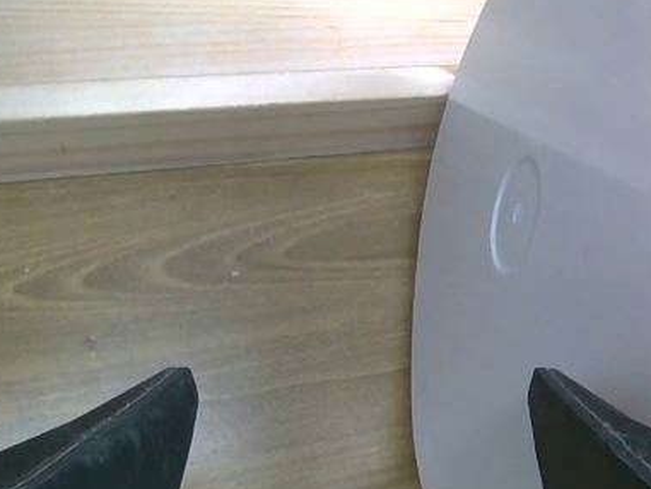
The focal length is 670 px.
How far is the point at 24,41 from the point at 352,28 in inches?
6.54

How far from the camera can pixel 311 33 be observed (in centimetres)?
37.7

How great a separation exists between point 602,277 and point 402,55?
25.5 cm

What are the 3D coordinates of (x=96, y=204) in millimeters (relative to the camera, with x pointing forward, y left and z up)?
(325, 106, 18)

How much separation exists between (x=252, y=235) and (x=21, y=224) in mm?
102

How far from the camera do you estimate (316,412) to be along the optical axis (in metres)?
0.306

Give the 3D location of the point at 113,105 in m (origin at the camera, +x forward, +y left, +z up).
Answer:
(0.287, 0.086, 0.056)

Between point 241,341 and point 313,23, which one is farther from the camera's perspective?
point 313,23

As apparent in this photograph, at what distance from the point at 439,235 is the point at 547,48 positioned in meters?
0.104

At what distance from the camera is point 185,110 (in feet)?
0.963

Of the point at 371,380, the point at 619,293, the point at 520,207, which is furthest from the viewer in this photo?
the point at 371,380

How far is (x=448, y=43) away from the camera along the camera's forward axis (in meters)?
0.392

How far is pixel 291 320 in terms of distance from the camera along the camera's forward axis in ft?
1.051

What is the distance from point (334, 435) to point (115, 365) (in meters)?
0.102

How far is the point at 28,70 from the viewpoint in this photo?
0.339 m

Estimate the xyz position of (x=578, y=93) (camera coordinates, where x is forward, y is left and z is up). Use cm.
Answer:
(18.4, -7.0, 4.2)

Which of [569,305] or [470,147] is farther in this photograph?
[470,147]

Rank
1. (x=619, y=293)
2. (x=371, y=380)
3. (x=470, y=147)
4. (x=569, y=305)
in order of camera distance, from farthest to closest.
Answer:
(x=371, y=380) > (x=470, y=147) > (x=569, y=305) > (x=619, y=293)

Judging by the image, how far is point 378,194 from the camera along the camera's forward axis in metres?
0.353

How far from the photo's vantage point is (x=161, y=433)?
0.131 metres

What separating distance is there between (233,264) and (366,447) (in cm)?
10.7

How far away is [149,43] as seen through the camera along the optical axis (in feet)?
1.167

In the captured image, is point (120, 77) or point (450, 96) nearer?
point (450, 96)
